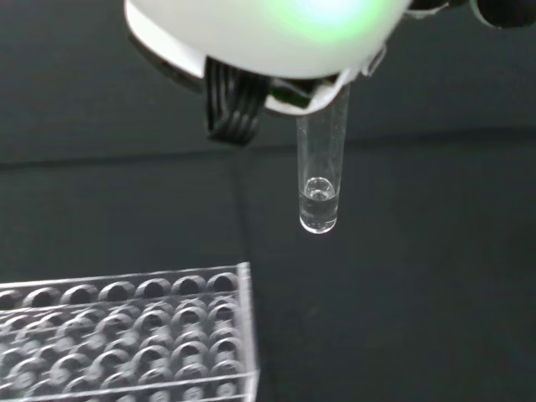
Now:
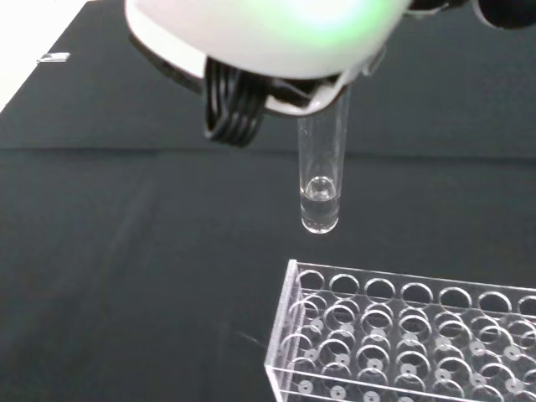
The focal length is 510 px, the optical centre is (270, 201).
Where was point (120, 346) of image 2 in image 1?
out of view
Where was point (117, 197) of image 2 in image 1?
out of view
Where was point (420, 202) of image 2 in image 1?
[63, 207]
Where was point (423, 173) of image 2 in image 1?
[69, 178]
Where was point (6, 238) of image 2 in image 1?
out of view
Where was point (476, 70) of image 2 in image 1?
[131, 75]
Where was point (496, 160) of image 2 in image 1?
[140, 158]
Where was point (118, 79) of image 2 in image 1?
out of view
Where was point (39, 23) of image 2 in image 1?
out of view
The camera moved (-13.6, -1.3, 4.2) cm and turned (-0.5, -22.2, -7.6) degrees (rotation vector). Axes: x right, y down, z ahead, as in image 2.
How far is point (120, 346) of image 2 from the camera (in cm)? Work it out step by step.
In image 1: out of view, so can't triangulate
Depth by eye ≈ 42.4 cm
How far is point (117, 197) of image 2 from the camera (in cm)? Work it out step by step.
In image 1: out of view, so can't triangulate
Depth by eye ≈ 53.7 cm
